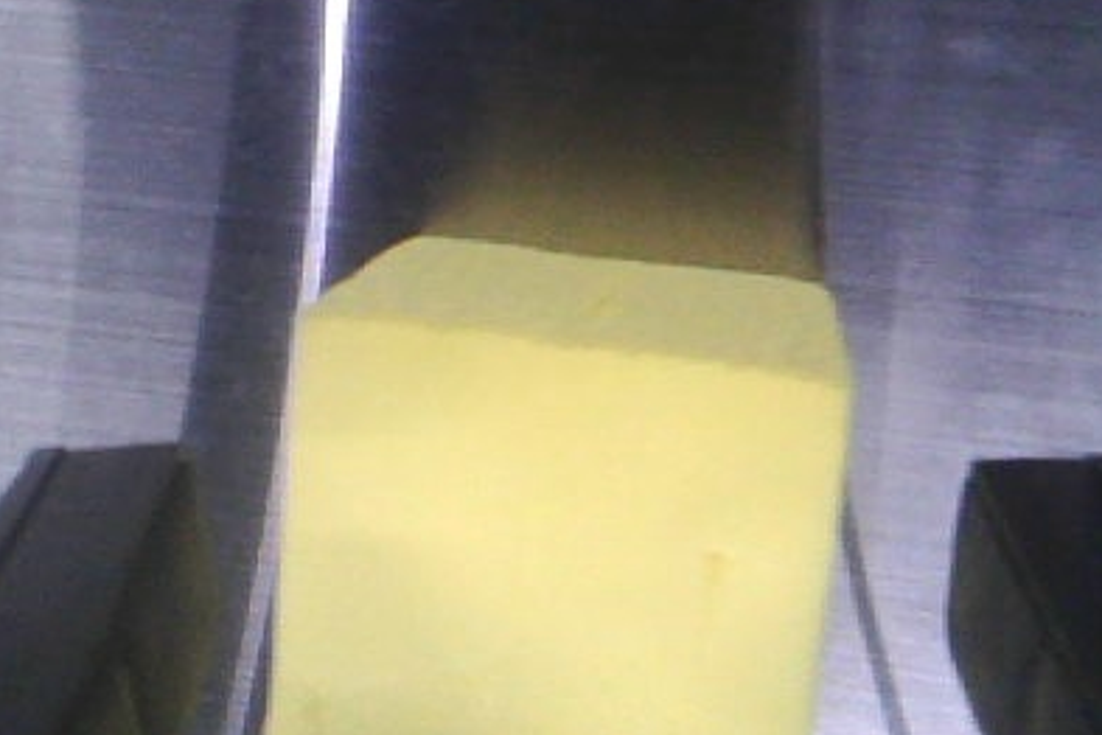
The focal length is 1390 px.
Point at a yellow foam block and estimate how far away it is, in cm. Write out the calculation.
Position in the image: (565, 495)
Opposite edges: (285, 560), (824, 605)
Size in the image = sqrt((824 - 285)^2 + (605 - 560)^2) = 541 px
Actual size ≈ 5.4 cm
Distance = focal length * actual size / size in the image = 1390 * 5.4 / 541 = 13.9 cm
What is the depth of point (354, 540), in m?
0.14
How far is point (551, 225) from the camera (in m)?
0.20
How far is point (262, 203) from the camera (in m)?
0.20
